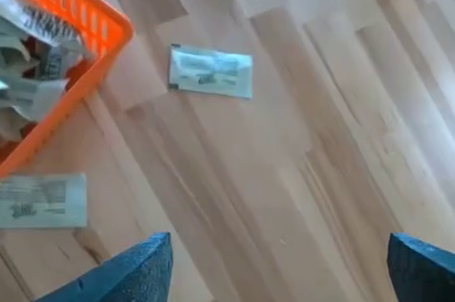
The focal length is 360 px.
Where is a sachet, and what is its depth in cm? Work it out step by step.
Position in the image: (29, 202)
Endpoints: (29, 175), (30, 227)
Apparent size = √((30 − 29)² + (227 − 175)²) = 52 px
Real size ≈ 3.2 cm
Depth = focal length × real size / apparent size = 360 × 3.2 / 52 = 22.2 cm
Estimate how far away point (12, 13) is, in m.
0.199
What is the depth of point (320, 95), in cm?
30.0
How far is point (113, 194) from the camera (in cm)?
23.6
